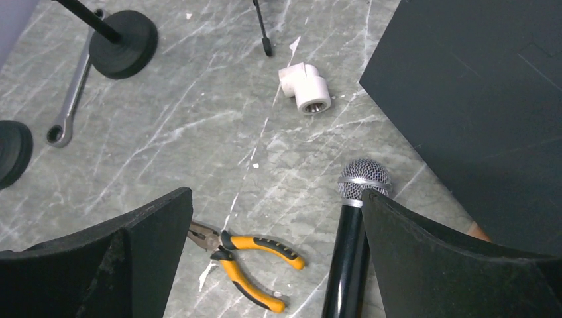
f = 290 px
My fingers vs the microphone near 366,175: how far apart, left to right, in cm? Return JSON. Use signs: + is right.
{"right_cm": 7.8}

Please estimate how far the orange-handled pliers lies ahead of the gripper tips along its pointing axis. Measure in cm. Return JSON.
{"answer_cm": 5.3}

From the wrist camera view, is the orange-handled pliers on the gripper's left side? Return JSON.
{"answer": true}

How much distance separates the camera from the microphone near 366,175, in cm? Return JSON.
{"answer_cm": 26.2}

